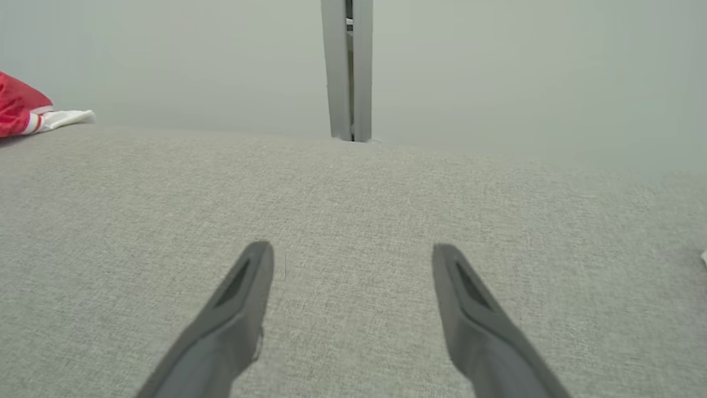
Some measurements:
From the look of it, the spot at pixel (x=231, y=243) is 27.0 centimetres from the camera.
The camera's distance to the spot at pixel (x=42, y=6) comes out to 73.0 centimetres.
The depth of the spot at pixel (x=668, y=24) is 55.8 centimetres.
The spot at pixel (x=110, y=227) is at a depth of 29.1 centimetres.
Between the spot at pixel (x=116, y=389) and the spot at pixel (x=50, y=15), the one that lies farther from the camera is the spot at pixel (x=50, y=15).
